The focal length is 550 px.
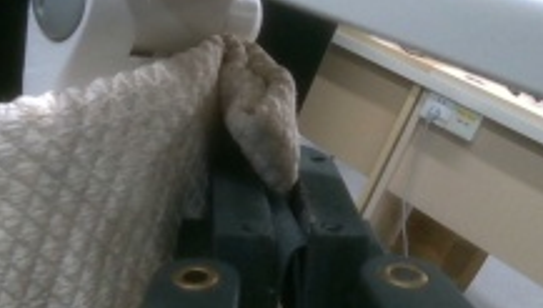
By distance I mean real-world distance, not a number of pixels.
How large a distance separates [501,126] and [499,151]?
7.2cm

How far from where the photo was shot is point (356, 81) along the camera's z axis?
1.864m

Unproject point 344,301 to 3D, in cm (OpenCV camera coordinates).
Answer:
(1.0, 2.1, 7.7)

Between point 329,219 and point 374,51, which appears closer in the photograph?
point 329,219

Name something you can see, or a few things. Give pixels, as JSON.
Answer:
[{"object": "beige quilted cloth", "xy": [53, 216]}]

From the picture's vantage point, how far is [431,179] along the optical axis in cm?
177.2

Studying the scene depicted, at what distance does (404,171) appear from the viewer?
72.06 inches

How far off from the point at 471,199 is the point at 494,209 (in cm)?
6.9

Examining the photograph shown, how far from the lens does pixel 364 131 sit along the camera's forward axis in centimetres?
187.4

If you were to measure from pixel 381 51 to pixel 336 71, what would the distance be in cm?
18.4

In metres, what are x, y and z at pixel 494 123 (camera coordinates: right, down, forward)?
(0.634, -0.086, 1.627)

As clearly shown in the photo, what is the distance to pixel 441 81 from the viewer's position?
168.2cm

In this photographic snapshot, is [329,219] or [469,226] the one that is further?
[469,226]

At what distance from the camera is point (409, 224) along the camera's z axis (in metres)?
2.026

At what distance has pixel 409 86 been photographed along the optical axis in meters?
1.750

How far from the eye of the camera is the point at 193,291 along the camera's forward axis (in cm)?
6.6
